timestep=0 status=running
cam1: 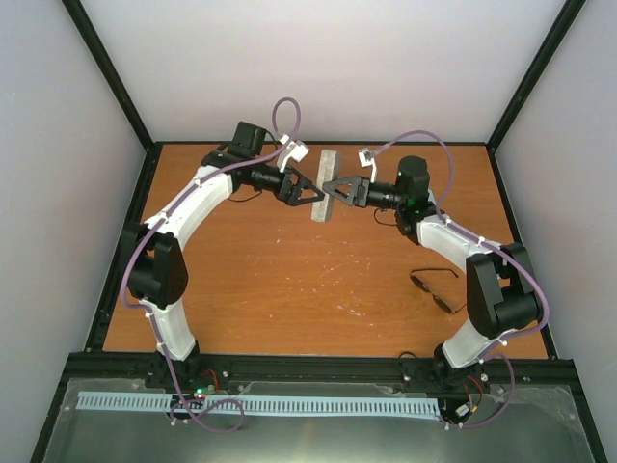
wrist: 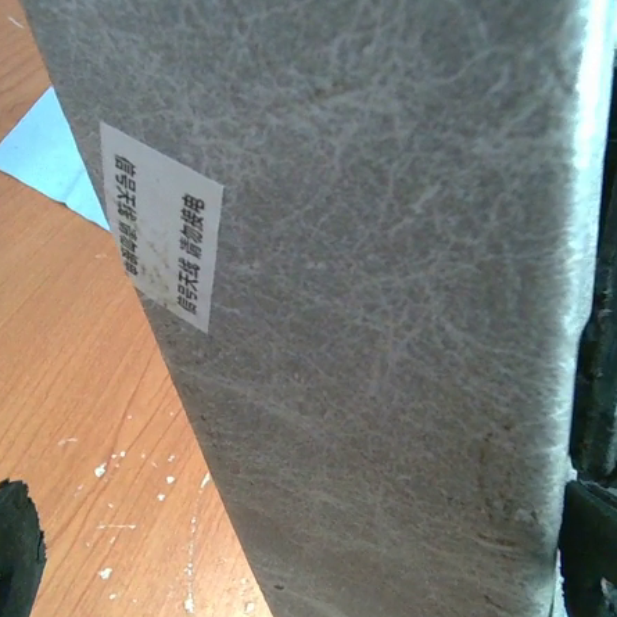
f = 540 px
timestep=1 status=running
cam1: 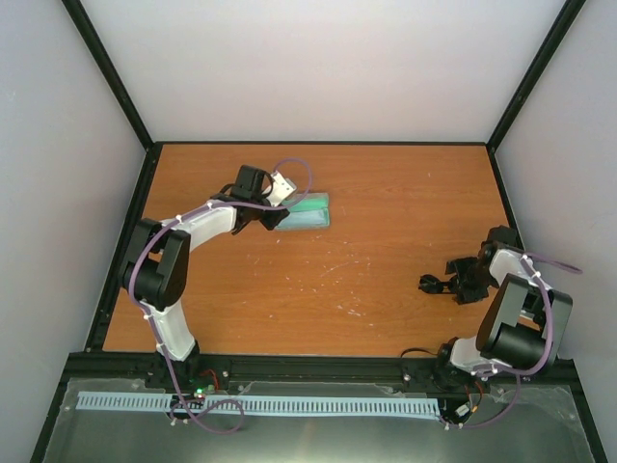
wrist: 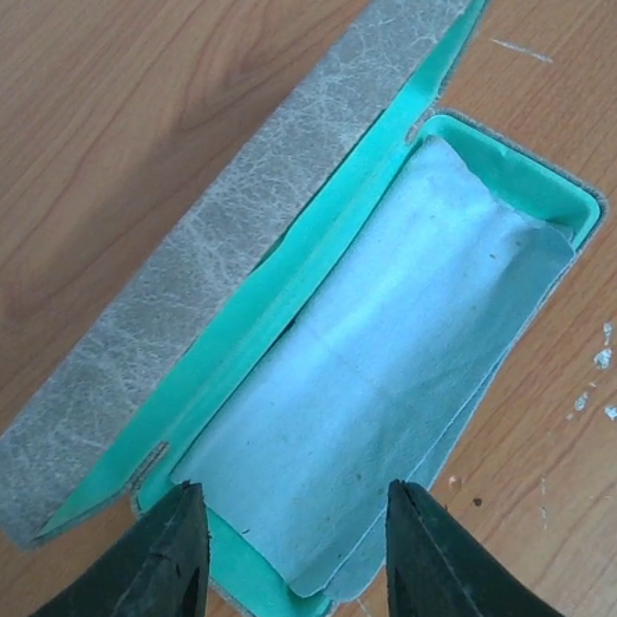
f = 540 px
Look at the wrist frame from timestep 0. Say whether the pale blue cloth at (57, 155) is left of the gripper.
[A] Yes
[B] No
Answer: A
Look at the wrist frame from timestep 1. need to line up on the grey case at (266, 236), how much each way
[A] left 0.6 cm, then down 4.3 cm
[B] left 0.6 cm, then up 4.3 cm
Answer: B
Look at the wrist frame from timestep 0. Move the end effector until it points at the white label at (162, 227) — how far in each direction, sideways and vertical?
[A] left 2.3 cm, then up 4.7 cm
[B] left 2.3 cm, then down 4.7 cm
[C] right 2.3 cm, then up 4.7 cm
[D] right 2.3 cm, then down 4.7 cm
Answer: A
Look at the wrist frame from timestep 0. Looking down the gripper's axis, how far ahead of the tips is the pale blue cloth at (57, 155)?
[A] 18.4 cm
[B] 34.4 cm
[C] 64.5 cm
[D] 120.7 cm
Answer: B
